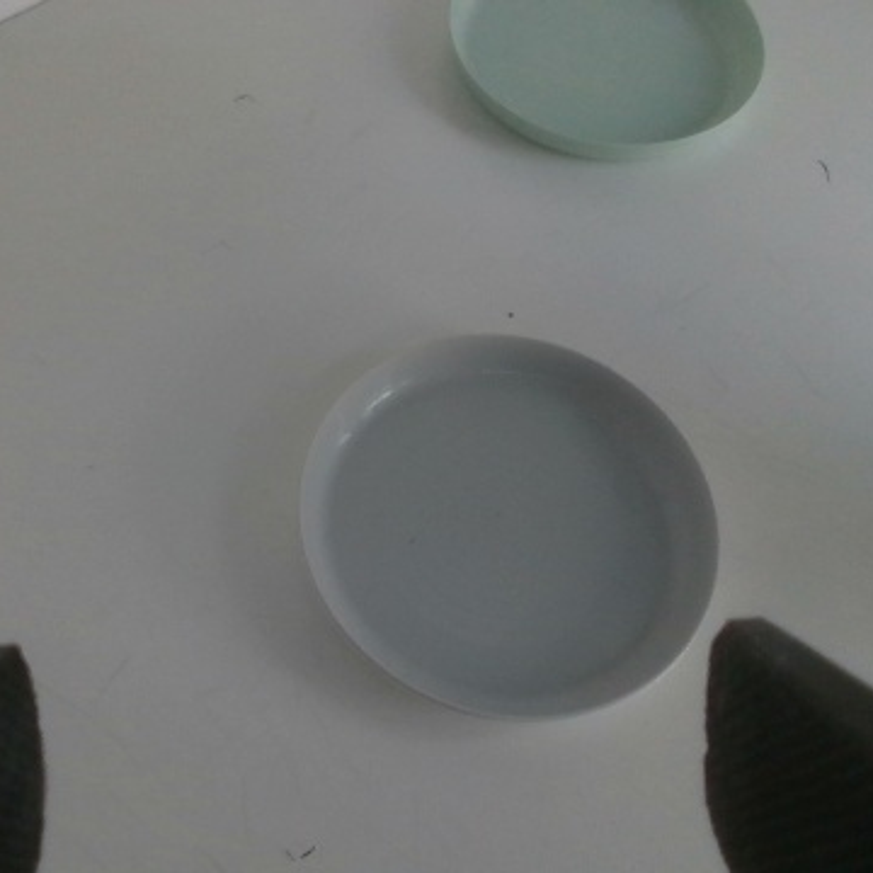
<question>Along the gripper's pointing direction, would the grey-blue bowl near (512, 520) lie beyond a 0.8 m advance?
[1] No
[2] Yes</question>
<answer>[1]</answer>
<question>How far apart sideways are the gripper tips and the grey-blue bowl, and in what direction?
[1] left by 0.074 m
[2] right by 0.074 m</question>
<answer>[2]</answer>
